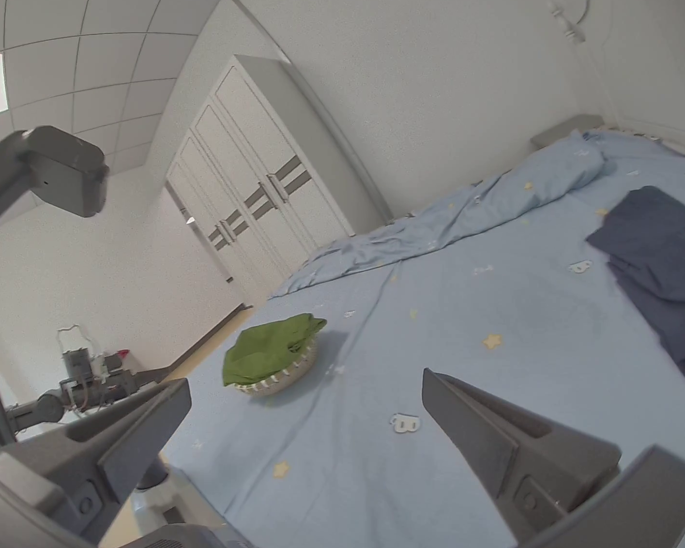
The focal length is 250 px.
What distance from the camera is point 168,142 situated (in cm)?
261.0

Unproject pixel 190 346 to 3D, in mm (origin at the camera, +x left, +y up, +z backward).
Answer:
(2057, -1040, -3017)

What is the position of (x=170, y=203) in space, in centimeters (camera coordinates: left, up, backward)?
(267.6, 109.6, -326.7)

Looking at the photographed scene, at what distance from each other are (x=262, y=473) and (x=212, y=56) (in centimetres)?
303.6

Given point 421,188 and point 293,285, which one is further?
point 421,188

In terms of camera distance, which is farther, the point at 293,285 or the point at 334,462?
the point at 293,285

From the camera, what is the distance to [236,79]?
131.4cm

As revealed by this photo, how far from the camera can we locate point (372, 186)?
1.932 metres

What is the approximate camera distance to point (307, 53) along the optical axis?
4.910ft

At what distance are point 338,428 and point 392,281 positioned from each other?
1.696 feet

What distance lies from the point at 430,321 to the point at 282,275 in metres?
1.784

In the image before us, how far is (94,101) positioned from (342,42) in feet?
8.060

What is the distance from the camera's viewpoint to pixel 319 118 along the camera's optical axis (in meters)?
1.744

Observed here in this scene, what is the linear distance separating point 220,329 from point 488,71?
4095mm

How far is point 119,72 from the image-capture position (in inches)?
52.24

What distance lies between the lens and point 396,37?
49.06 inches

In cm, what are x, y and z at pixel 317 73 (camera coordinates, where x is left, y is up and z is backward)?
(14.0, 151.7, -157.1)

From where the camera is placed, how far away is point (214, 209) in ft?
6.935

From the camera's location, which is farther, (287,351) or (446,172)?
(446,172)

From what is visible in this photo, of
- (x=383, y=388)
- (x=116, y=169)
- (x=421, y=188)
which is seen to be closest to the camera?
(x=383, y=388)

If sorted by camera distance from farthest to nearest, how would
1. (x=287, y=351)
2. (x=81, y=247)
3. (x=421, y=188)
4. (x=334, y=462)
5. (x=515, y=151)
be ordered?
(x=81, y=247) → (x=421, y=188) → (x=515, y=151) → (x=287, y=351) → (x=334, y=462)

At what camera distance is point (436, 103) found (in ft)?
4.666

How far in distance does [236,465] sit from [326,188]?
1482 millimetres
